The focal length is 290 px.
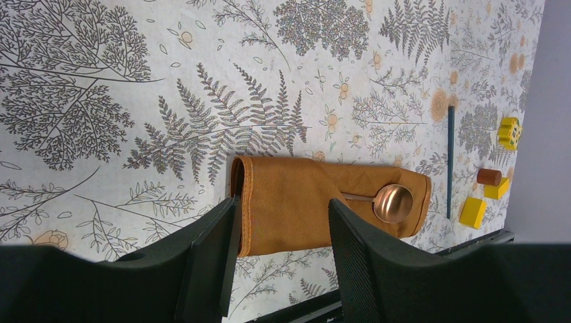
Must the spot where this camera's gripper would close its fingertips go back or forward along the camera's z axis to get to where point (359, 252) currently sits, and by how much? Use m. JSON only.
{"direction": "back", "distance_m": 0.066}

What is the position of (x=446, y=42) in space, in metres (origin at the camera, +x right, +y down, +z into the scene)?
(0.224, -0.171, 0.403)

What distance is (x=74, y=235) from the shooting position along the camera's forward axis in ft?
0.60

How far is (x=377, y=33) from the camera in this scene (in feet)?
1.04

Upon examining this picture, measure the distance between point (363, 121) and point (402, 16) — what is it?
0.14 m

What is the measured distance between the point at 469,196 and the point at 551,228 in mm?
311

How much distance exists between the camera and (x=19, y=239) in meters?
0.17

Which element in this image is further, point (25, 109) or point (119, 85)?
point (119, 85)

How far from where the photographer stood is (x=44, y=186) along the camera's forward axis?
170 millimetres

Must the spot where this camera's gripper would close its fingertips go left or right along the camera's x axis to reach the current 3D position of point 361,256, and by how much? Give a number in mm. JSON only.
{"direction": "right", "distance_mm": 23}

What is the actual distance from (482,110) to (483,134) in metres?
0.05

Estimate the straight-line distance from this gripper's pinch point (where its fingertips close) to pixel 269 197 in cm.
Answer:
9.2

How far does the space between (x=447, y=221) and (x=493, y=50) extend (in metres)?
0.31

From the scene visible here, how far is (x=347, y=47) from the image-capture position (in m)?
0.29

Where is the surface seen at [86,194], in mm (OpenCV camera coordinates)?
(-128, 19, 183)

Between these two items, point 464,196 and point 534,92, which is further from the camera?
point 534,92

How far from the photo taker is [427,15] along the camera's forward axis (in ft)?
1.21

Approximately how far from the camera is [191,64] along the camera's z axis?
208 millimetres

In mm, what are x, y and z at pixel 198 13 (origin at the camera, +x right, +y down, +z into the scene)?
(-63, -108, 206)

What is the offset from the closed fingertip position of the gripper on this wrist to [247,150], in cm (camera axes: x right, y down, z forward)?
(-3.1, -3.1, 9.6)

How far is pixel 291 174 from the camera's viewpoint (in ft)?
0.83

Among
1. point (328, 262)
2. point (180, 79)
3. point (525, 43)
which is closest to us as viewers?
point (180, 79)

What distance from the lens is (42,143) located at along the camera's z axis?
166 mm

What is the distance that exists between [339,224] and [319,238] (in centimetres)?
17.8

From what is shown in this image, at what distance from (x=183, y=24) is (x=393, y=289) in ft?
0.69

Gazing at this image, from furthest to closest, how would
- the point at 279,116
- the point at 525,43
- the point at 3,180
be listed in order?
the point at 525,43, the point at 279,116, the point at 3,180

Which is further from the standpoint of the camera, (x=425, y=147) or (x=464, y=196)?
(x=464, y=196)
